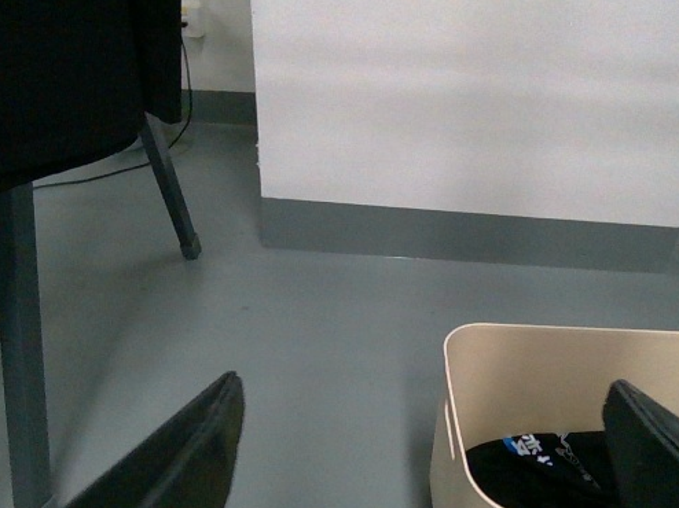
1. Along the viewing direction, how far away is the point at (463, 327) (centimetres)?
62.8 centimetres, roughly.
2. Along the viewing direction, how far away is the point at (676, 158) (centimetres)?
107.9 centimetres, roughly.
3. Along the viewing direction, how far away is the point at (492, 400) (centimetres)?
69.1 centimetres, roughly.
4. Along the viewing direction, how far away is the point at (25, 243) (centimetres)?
57.6 centimetres, roughly.
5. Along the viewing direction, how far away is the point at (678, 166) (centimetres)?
108.9 centimetres, roughly.
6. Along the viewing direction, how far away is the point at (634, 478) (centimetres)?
8.5 centimetres, roughly.
